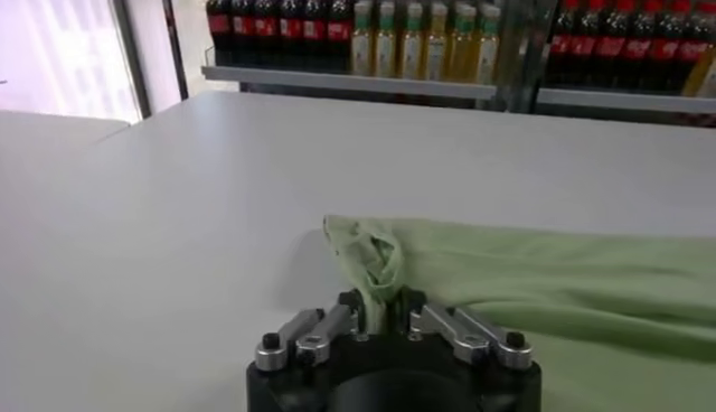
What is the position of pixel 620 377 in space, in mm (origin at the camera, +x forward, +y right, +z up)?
(192, 138, -87)

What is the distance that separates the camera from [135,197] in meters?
0.328

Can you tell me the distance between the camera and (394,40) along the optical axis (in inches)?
41.38

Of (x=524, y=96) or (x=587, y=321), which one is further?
(x=524, y=96)

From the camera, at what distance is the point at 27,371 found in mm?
185

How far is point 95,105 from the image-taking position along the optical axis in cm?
192.6

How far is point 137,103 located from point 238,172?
186.3 centimetres

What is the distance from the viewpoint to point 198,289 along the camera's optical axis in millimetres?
238

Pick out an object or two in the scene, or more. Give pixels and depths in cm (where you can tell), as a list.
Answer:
- shirt (547, 280): 24.7 cm
- green fabric (375, 256)

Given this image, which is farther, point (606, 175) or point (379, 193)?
point (606, 175)

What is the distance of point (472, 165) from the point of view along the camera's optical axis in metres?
0.421

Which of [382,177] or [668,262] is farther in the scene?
[382,177]

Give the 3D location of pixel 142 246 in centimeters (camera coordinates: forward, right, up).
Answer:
(27.1, -15.9, -2.6)

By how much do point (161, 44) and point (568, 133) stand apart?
186.9 cm

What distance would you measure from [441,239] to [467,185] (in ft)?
0.381

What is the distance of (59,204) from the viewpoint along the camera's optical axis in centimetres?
31.2

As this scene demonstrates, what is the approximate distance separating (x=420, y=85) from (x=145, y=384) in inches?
41.03

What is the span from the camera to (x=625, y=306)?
0.234 meters
